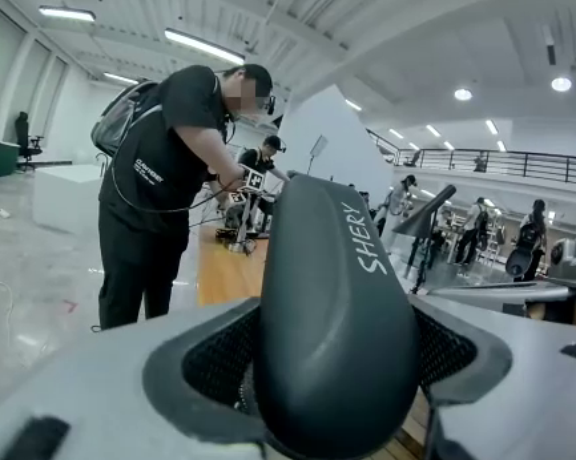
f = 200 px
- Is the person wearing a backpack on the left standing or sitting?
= Standing
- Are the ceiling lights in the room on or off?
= On
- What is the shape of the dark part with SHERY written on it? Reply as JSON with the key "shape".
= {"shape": "elongated and rounded"}
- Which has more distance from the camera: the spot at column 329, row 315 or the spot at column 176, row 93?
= spot at column 176, row 93
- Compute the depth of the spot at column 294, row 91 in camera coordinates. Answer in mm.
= 3355
